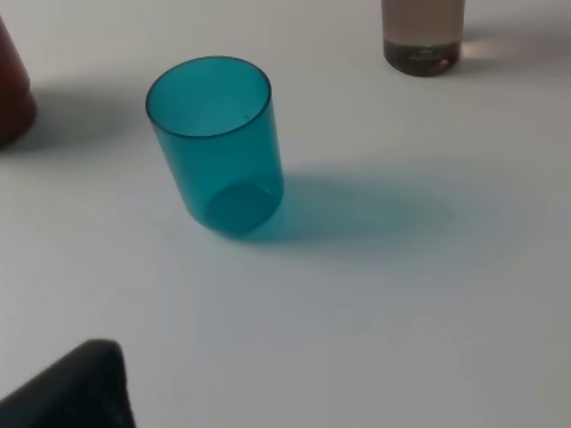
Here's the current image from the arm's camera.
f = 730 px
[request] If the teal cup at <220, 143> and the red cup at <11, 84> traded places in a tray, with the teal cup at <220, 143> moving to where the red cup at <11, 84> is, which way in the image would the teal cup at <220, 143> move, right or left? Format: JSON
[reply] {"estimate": "left"}
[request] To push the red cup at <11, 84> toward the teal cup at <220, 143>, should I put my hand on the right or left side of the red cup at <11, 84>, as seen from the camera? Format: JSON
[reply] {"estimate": "left"}
